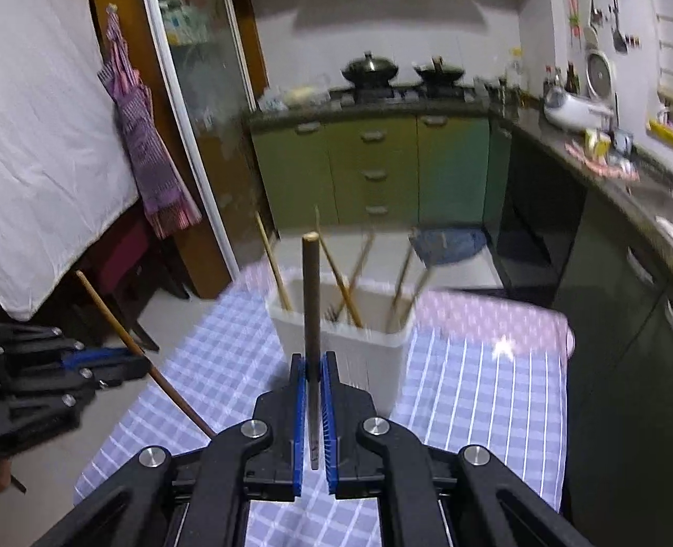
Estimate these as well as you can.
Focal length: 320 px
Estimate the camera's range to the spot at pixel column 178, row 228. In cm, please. 133.6 centimeters
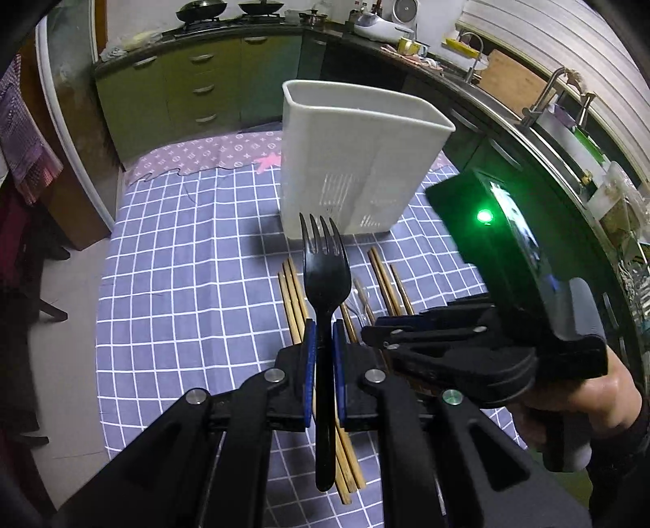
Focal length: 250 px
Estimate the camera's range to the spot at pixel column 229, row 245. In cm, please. 25.9 centimeters
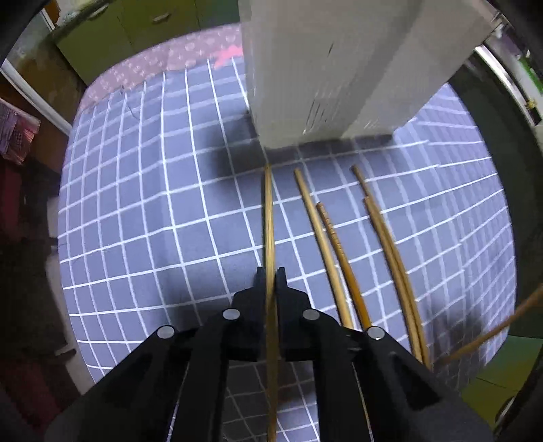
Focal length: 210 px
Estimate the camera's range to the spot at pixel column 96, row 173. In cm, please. 14.8 centimeters
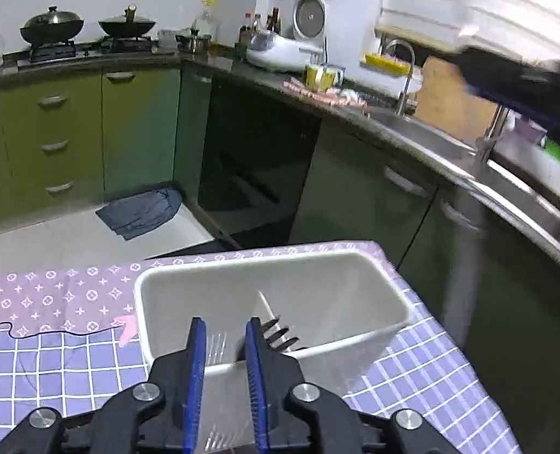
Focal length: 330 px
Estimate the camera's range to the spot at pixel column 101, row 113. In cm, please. 130.7 centimeters
